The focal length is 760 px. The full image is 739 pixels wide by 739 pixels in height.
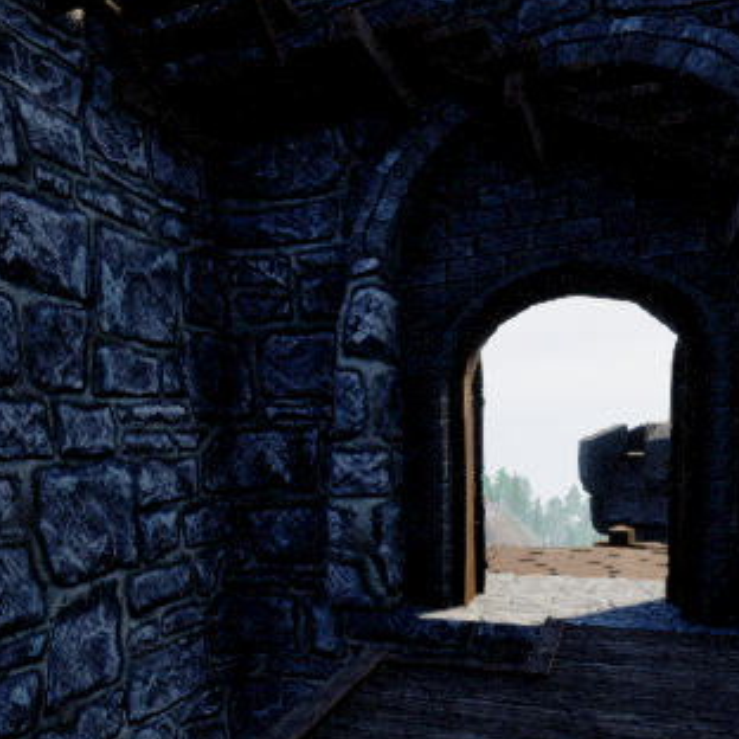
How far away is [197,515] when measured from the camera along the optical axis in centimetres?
648

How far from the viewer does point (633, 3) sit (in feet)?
20.6

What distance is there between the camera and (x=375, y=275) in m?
6.57

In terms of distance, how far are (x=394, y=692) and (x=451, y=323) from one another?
3.36 meters

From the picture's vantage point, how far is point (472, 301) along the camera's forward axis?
6.71m

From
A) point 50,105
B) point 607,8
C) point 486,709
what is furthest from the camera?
point 607,8

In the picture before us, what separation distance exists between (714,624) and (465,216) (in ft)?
12.5

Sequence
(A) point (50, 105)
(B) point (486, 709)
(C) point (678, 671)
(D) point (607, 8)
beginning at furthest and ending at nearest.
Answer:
(D) point (607, 8)
(A) point (50, 105)
(C) point (678, 671)
(B) point (486, 709)

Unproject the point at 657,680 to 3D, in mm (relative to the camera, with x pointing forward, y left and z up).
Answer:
(4636, -1735, -1912)

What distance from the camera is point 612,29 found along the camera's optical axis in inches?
245

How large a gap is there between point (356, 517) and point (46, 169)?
11.4 ft

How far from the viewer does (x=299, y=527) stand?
6.74 metres

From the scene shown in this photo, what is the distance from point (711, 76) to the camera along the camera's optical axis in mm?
5994

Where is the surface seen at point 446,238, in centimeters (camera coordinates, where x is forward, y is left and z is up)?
(696, -60, 104)

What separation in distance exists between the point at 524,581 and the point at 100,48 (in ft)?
19.7

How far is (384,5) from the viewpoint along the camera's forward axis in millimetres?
6836

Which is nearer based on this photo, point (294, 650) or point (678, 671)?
point (678, 671)

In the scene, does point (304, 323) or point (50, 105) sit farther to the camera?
point (304, 323)

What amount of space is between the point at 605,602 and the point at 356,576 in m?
2.26

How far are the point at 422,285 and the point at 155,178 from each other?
2413 mm

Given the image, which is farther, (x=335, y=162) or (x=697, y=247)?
(x=335, y=162)

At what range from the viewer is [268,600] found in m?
6.77

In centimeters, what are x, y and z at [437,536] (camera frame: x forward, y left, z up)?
(664, -57, -149)
